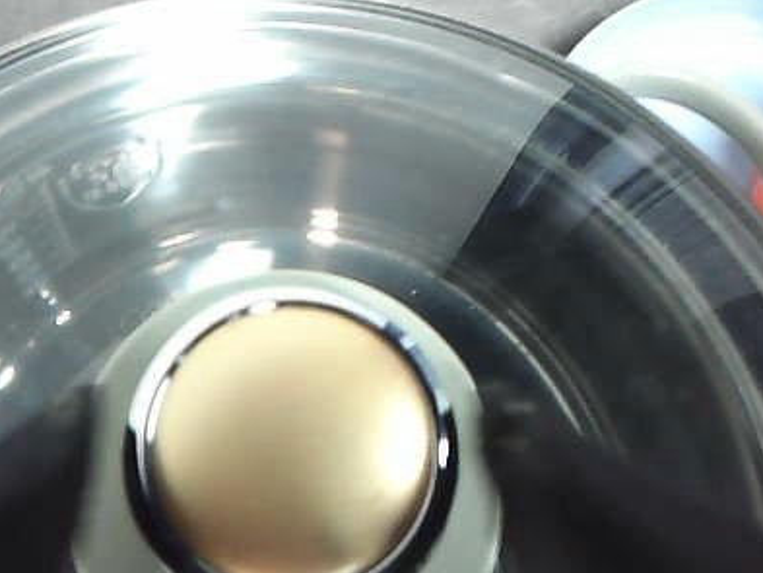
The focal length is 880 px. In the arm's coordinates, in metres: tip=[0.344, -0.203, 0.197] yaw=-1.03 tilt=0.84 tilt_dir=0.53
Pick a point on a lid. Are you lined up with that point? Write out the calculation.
Lid: pixel (311, 226)
Spot straight below the gripper: (290, 410)
Offset right in the image ≈ 0.007 m
Offset up in the image ≈ 0.075 m
Image right, in the arm's axes = (cos(yaw), sin(yaw)) = (cos(-1.03), sin(-1.03)) = (0.515, -0.857)
Image up, in the arm's axes = (-sin(yaw), cos(yaw)) = (0.857, 0.515)
Move = offset right × image right + offset up × image up = 0.007 × (0.515, -0.857) + 0.075 × (0.857, 0.515) = (0.068, 0.033) m
Target = tip + move = (0.344, -0.203) + (0.068, 0.033) = (0.412, -0.170) m
Length of the move = √(0.068² + 0.033²) = 0.076 m
Lined up (within 0.02 m)? 0.076 ≥ 0.02, so no
